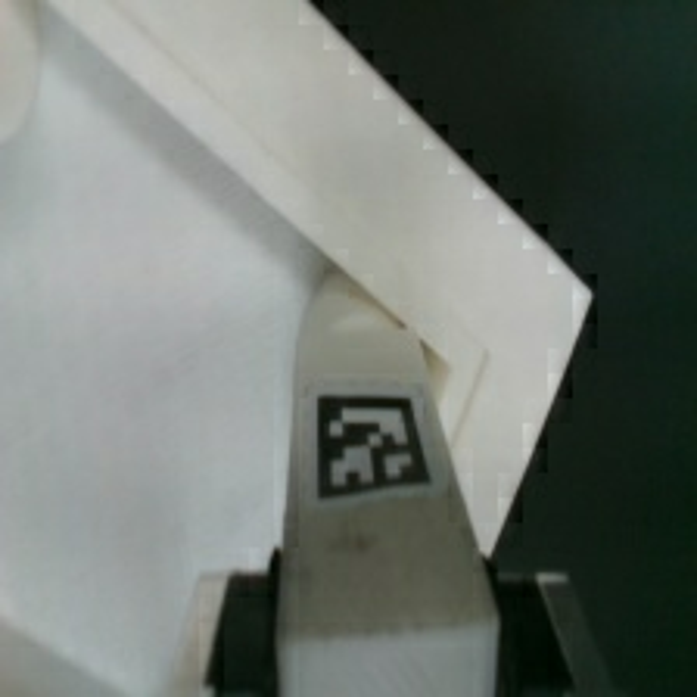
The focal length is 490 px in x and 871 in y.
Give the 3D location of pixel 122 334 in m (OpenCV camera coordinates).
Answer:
(-0.072, -0.002, 0.153)

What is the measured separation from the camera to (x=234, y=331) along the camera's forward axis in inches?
6.10

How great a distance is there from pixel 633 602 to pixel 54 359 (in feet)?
0.688

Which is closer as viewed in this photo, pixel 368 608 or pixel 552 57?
pixel 368 608

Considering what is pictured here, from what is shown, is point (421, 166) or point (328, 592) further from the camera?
point (421, 166)

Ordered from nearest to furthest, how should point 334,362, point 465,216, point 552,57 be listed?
point 334,362 < point 465,216 < point 552,57

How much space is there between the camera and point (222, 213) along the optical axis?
5.79 inches

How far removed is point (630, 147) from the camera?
0.500 feet

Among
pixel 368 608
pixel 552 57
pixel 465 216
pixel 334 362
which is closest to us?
pixel 368 608

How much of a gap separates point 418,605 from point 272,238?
0.328ft

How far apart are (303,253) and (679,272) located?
123mm

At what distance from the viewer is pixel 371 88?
0.376ft

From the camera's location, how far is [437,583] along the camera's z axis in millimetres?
65

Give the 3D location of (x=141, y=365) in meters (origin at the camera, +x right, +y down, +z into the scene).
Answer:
(-0.067, 0.004, 0.155)

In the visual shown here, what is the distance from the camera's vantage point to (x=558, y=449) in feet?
0.567

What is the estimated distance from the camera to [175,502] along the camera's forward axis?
6.54 inches

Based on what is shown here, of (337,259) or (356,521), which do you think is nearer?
(356,521)

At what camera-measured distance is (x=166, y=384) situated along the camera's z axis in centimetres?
15.7

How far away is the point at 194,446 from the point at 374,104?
9.0 centimetres

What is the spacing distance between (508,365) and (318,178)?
0.058 metres

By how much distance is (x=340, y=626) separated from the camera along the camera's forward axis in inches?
2.37

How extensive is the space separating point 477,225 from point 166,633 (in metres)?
0.134

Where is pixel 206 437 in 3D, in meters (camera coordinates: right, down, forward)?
(-0.048, 0.017, 0.162)
